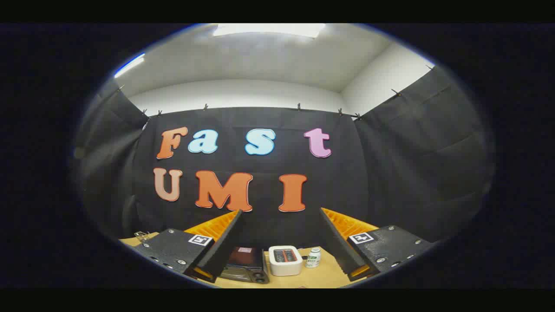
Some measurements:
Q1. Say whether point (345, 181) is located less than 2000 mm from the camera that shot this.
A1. yep

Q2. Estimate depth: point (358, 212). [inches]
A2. Around 32.4 in.

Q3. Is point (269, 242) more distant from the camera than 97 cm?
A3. nope

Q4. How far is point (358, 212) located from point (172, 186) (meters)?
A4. About 1.280 m apart.

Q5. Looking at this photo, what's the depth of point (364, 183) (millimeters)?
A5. 895 mm.

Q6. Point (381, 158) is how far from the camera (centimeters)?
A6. 83.8 cm or so.

